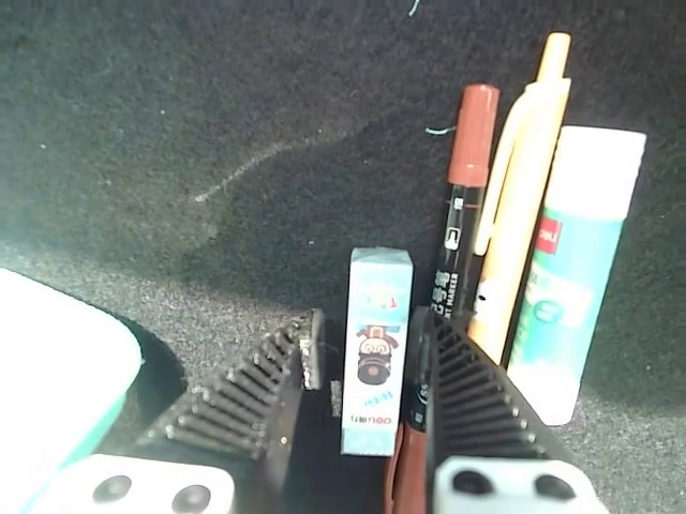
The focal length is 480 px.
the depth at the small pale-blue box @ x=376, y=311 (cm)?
13 centimeters
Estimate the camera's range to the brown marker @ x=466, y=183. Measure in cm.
13 centimeters
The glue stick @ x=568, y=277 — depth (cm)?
13 centimeters
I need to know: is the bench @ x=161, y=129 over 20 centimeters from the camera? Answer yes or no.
No
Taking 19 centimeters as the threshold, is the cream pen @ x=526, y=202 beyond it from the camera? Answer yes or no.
No
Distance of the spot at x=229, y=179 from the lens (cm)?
14 centimeters
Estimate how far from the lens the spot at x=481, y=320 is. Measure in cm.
15 centimeters
